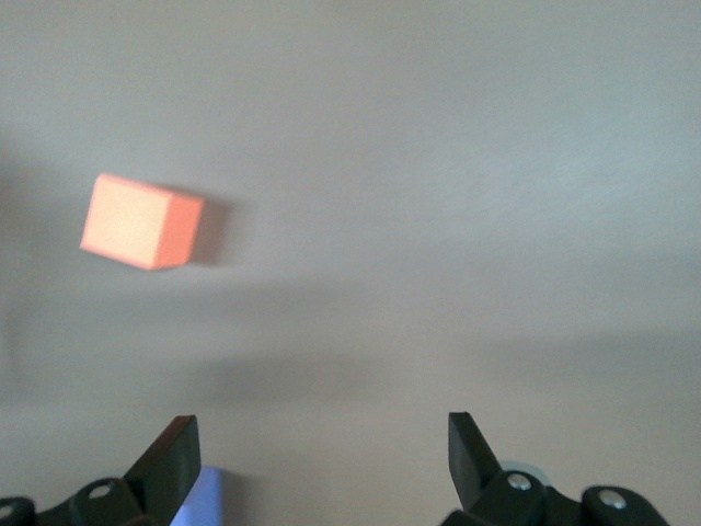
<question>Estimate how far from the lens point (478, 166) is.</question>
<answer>35.8 cm</answer>
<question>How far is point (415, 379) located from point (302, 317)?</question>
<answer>11.5 cm</answer>
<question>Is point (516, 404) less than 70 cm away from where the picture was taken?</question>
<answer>yes</answer>
